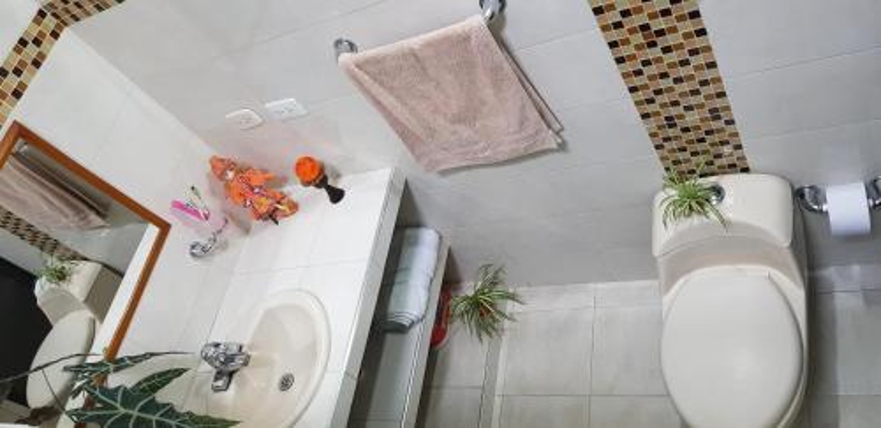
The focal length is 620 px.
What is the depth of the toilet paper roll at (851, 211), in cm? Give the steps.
Edges: (848, 183), (848, 235)
Real span ≈ 15.8 cm
Span in the image = 235 - 183 = 52 px
Distance = focal length × real span / span in the image = 620 × 15.8 / 52 = 188.4 cm
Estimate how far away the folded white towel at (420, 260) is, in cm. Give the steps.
Edges: (399, 260), (437, 260)
Real span ≈ 15.2 cm
Span in the image = 437 - 399 = 38 px
Distance = focal length × real span / span in the image = 620 × 15.2 / 38 = 248.0 cm
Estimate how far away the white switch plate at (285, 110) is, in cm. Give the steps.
Edges: (267, 112), (303, 106)
Real span ≈ 12.5 cm
Span in the image = √((303 - 267)² + (112 - 106)²) = 36 px
Distance = focal length × real span / span in the image = 620 × 12.5 / 36 = 215.3 cm
